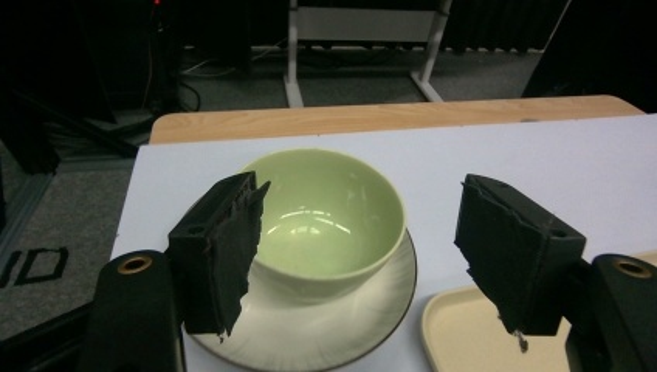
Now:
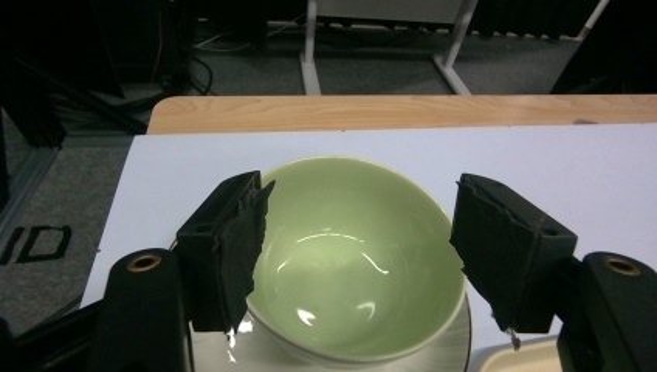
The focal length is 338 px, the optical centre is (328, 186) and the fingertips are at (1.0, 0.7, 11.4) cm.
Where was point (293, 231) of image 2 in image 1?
[275, 210]
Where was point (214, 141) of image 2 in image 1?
[209, 148]
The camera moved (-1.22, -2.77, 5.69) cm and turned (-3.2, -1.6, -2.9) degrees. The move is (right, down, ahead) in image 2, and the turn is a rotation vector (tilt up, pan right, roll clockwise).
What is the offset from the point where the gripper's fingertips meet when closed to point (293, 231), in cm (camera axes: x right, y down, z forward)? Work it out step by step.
Match in image 1: (275, 210)
Lens distortion: small
Without the rotation = (275, 210) rotated by (3.2, 1.6, 2.9) degrees = (284, 189)
Disparity in y = 189 - 231 = -42 px
Pixels from centre = 189 - 186 = 3 px
Depth = (focal length * move down - pixels from centre * move ahead) / disparity = (338 * (-2.77) - 3 * 5.69) / (-42) = (-936.26 - 17.07) / (-42) = -953.33 / (-42) = 22.7 cm
Right of the camera = (x - centre x) * depth / focal length = (293 - 328) * 22.7 / 338 = -2.4 cm
Down from the camera = (y - centre y) * depth / focal length = (231 - 186) * 22.7 / 338 = 3.0 cm
From the fingertips = (right, down, depth) - fingertips = (-2.4, 3.0, 22.7) - (1.0, 0.7, 11.4) = (-3.4, 2.3, 11.3) cm
Between the fingers? no
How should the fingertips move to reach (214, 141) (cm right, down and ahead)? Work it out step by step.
Match in image 1: (209, 148)
Lens distortion: small
Without the rotation = (209, 148) rotated by (3.2, 1.6, 2.9) degrees = (221, 123)
Disparity in y = 123 - 141 = -18 px
Pixels from centre = 123 - 186 = -63 px
Depth = (focal length * move down - pixels from centre * move ahead) / disparity = (338 * (-2.77) - (-63) * 5.69) / (-18) = (-936.26 - (-358.47)) / (-18) = -577.79 / (-18) = 32.1 cm
Right of the camera = (x - centre x) * depth / focal length = (214 - 328) * 32.1 / 338 = -10.8 cm
Down from the camera = (y - centre y) * depth / focal length = (141 - 186) * 32.1 / 338 = -4.3 cm
From the fingertips = (right, down, depth) - fingertips = (-10.8, -4.3, 32.1) - (1.0, 0.7, 11.4) = (-11.8, -5.0, 20.7) cm
Between the fingers? no
